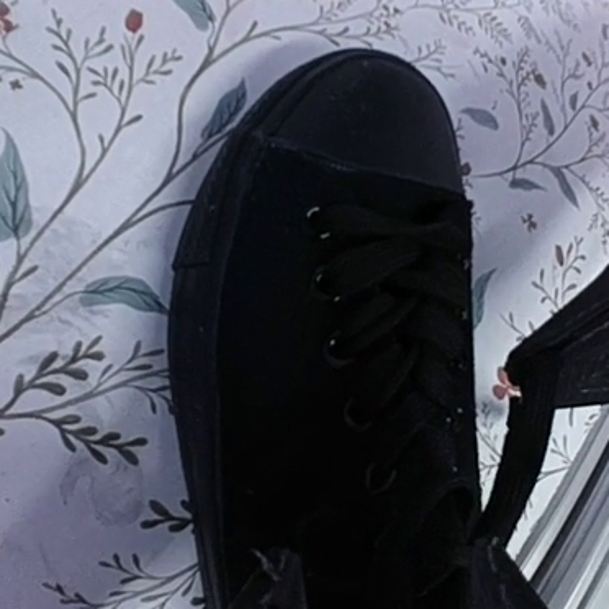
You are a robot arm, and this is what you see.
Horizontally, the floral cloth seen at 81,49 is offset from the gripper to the left.
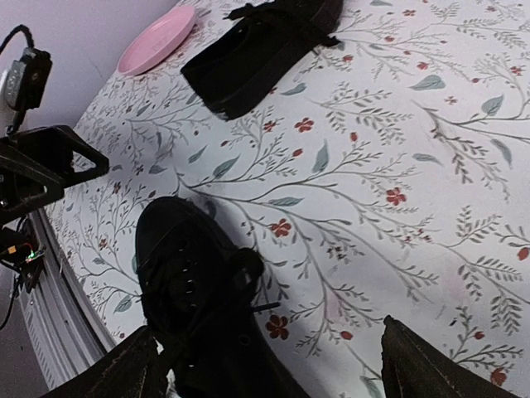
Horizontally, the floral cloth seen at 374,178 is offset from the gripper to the right.
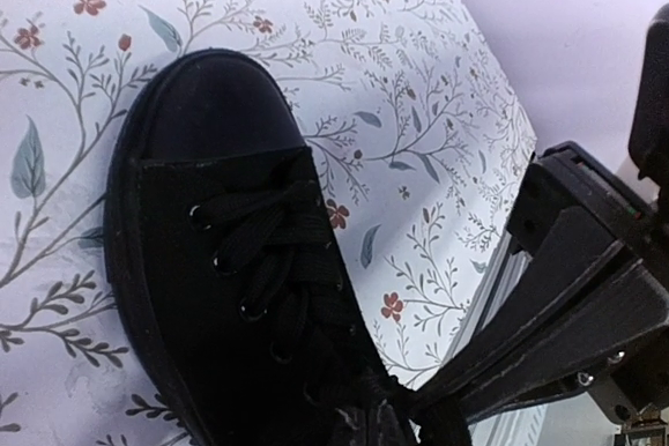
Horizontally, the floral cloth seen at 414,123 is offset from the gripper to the right.
